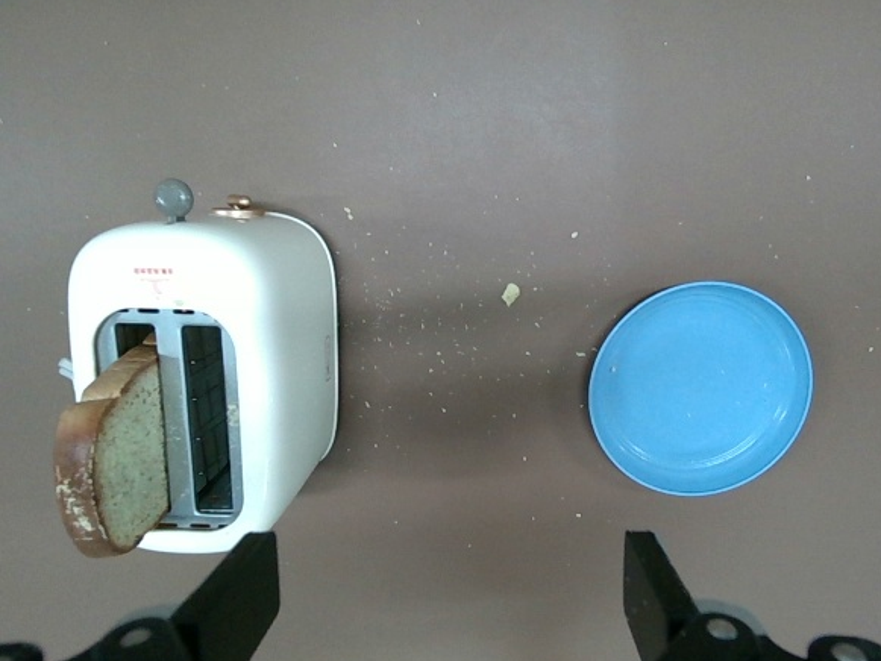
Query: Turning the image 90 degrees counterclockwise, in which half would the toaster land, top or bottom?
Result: Bottom.
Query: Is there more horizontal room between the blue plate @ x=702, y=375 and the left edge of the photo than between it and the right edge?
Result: Yes.
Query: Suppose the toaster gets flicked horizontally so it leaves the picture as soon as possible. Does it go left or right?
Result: Left.
